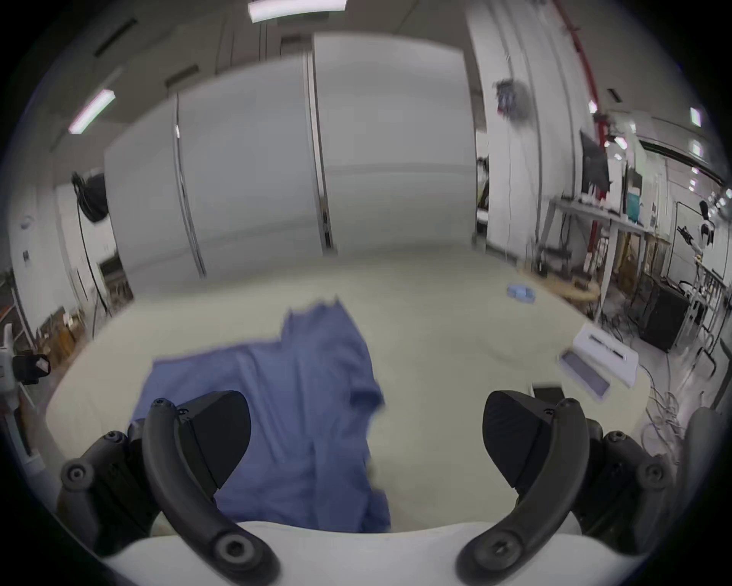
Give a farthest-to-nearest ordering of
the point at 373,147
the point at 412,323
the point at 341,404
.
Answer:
the point at 373,147 > the point at 412,323 > the point at 341,404

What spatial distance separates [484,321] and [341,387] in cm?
38.9

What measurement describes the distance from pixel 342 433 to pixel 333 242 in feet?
4.346

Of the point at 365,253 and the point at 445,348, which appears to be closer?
the point at 445,348

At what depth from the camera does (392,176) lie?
1340 mm

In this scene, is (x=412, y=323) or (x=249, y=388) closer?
(x=249, y=388)

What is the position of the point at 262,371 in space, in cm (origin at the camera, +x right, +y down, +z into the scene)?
(-21.8, 16.4, 40.6)

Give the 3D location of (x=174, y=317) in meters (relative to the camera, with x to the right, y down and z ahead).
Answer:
(-0.766, 0.098, 0.645)

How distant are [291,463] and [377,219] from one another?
1.444 metres

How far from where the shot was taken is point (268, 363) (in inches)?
16.74

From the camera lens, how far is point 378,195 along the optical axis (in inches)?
54.32

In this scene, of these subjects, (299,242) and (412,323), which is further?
(299,242)

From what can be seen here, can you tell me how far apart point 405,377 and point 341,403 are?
12.9 centimetres

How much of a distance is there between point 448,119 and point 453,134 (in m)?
0.125

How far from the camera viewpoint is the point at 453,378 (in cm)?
36.8

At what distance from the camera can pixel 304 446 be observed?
267 mm

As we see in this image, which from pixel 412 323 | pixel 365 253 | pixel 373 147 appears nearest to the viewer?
pixel 412 323

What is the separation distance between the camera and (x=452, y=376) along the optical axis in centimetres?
37.1

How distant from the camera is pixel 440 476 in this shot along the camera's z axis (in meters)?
0.214

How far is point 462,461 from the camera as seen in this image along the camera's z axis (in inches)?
8.92

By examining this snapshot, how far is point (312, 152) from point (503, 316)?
1394mm

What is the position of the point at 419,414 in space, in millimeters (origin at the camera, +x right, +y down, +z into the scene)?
(88, 197, 313)

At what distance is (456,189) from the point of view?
1.455 m
